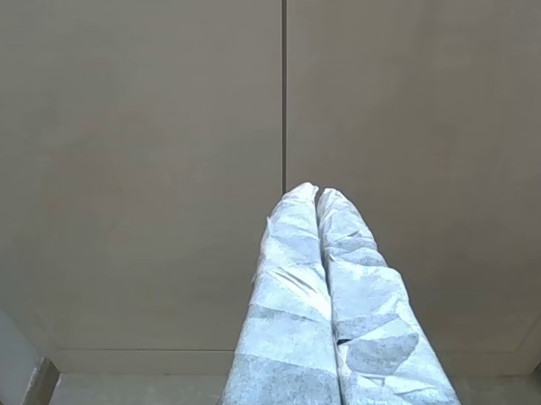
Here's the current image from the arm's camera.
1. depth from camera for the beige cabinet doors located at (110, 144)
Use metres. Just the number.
0.574
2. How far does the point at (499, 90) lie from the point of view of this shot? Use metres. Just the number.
0.521
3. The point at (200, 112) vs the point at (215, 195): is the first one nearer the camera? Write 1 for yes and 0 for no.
1
